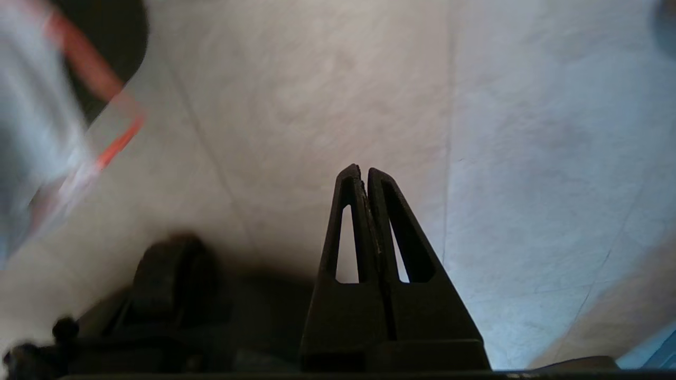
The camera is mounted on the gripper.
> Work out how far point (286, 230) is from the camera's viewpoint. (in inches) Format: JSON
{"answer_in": 20.6}
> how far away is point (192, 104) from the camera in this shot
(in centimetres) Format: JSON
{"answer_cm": 38.8}
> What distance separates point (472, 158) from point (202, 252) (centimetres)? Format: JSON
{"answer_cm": 41.7}
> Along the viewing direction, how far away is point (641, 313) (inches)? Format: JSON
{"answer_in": 29.0}
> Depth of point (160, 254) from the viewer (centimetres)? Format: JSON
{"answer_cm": 46.1}
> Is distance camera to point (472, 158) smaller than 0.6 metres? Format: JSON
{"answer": true}
